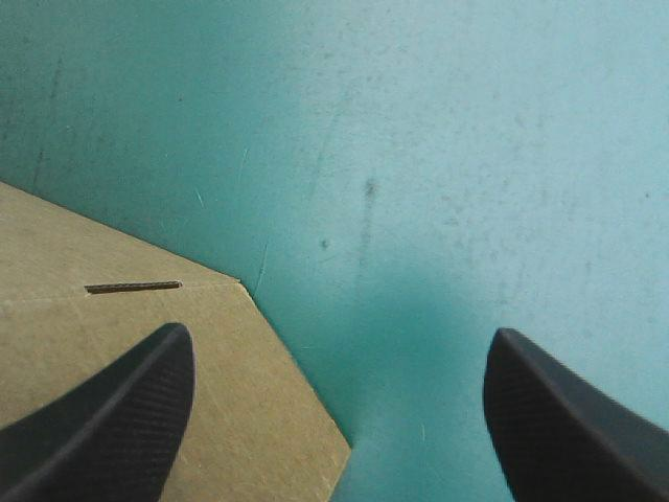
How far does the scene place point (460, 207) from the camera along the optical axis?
0.264 m

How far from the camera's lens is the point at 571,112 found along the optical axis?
0.853ft

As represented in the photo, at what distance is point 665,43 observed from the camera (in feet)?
0.841

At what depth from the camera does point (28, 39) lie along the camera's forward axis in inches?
12.29

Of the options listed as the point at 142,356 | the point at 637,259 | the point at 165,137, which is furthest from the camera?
the point at 165,137

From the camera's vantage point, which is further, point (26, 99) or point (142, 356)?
point (26, 99)

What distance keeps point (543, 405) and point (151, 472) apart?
7.4cm

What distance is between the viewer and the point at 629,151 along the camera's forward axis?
25.4 centimetres

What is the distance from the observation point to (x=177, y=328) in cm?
11.4

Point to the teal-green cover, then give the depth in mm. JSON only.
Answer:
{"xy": [418, 157], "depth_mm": 270}

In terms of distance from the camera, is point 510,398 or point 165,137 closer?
point 510,398

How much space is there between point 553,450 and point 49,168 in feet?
0.989

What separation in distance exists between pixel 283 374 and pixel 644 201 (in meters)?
0.192

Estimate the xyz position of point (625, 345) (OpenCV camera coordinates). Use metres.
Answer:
(0.138, 0.056, 0.246)

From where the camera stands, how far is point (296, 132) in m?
0.281

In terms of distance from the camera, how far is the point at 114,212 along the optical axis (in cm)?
29.3

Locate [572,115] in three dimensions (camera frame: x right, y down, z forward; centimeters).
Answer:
(11.9, -5.5, 26.0)

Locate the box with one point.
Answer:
[127,315]

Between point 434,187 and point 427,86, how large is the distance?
54 millimetres
